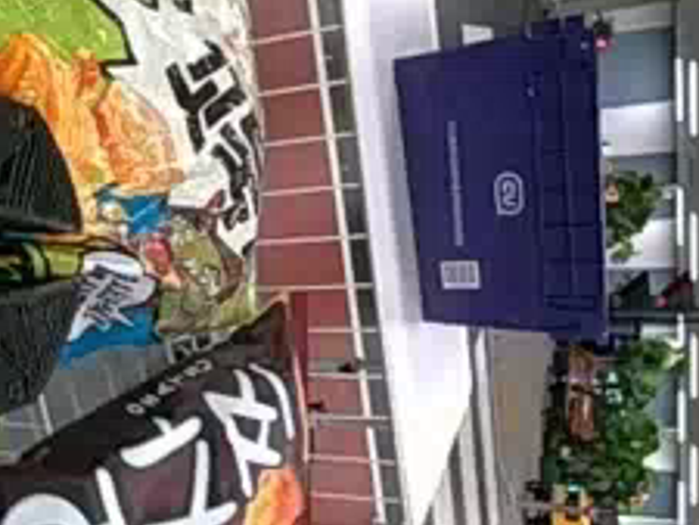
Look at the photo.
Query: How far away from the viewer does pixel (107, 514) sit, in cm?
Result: roughly 22.2 centimetres
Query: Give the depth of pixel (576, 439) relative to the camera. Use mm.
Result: roughly 8358 millimetres
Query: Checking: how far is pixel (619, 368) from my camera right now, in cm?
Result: roughly 863.7 centimetres
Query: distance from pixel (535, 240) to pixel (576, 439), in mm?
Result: roughly 7909 millimetres
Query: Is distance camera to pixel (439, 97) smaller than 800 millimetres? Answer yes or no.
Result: no
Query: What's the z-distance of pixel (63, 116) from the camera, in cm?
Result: roughly 19.5 centimetres
